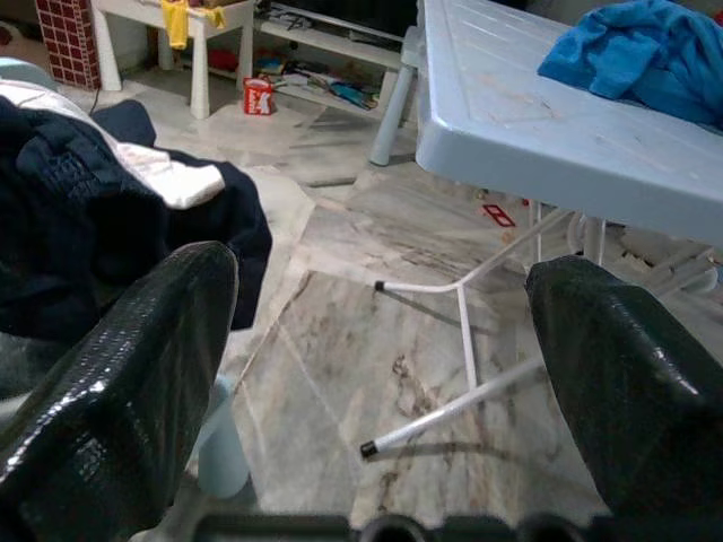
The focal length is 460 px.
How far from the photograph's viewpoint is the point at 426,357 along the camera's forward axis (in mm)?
1128

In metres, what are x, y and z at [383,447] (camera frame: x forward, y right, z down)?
(0.892, 0.043, 0.344)

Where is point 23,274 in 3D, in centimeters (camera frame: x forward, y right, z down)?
(26.6, -19.6, 0.3)

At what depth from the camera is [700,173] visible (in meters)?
0.38

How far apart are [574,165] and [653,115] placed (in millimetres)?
240

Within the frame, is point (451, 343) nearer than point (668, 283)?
No

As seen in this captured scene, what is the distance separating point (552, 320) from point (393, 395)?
3.188 ft

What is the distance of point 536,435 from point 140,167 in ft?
3.22

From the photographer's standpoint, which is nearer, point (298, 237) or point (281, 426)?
point (281, 426)

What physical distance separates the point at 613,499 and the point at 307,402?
937mm

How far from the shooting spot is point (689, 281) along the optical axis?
26.32 inches

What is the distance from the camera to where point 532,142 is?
13.37 inches

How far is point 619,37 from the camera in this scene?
1.623ft

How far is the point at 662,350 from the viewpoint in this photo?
63 millimetres

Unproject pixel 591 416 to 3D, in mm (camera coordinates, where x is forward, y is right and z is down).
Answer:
(76, 38, 24)

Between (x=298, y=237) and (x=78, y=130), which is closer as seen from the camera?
(x=78, y=130)

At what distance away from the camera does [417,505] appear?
0.85 metres

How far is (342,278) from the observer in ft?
4.21

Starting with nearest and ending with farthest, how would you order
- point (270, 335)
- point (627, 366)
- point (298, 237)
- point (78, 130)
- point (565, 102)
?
1. point (627, 366)
2. point (78, 130)
3. point (565, 102)
4. point (270, 335)
5. point (298, 237)

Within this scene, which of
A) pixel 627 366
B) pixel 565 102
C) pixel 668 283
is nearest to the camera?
pixel 627 366

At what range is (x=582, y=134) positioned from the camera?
1.270 feet

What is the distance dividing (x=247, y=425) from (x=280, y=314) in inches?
11.99
